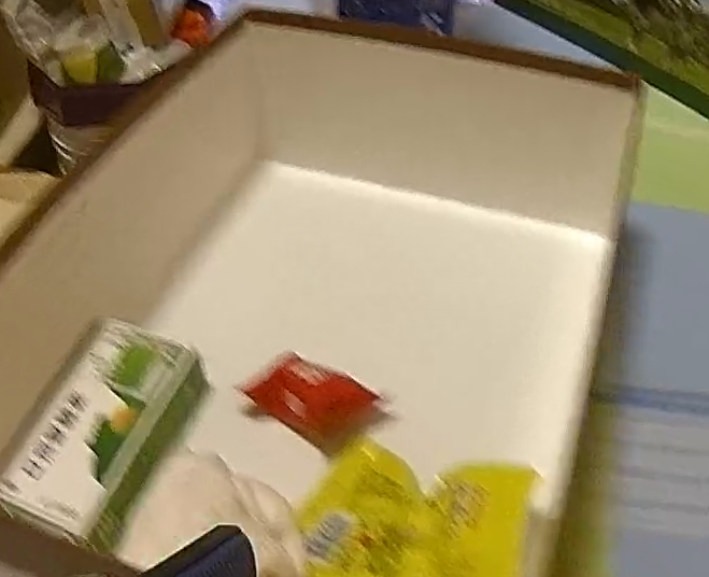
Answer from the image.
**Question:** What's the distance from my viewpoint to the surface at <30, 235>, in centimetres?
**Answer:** 33.8 centimetres

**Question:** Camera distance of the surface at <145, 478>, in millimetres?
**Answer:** 358 millimetres

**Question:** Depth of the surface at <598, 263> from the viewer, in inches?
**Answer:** 18.7 inches

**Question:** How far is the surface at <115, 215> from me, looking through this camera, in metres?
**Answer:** 0.402 metres

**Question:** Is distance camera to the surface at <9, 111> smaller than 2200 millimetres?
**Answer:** yes

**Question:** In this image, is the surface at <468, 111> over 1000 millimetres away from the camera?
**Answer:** no

